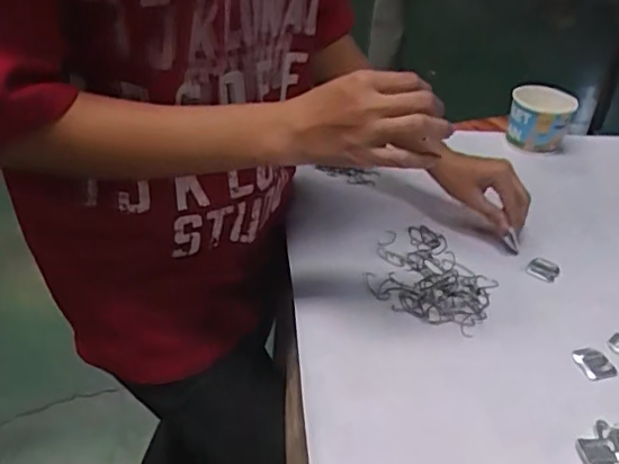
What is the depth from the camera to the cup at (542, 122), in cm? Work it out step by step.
Opposite edges: (509, 112), (576, 112)
Actual size across the view: about 9.7 cm
Size in the image = 576 - 509 = 67 px
Focal length: about 630 px
Depth = focal length * actual size / size in the image = 630 * 9.7 / 67 = 91.2 cm
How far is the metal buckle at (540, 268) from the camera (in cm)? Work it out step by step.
Opposite edges: (529, 262), (558, 276)
Actual size across the view: about 3.5 cm
Size in the image = sqrt((558 - 529)^2 + (276 - 262)^2) = 32 px
Depth = focal length * actual size / size in the image = 630 * 3.5 / 32 = 68.9 cm
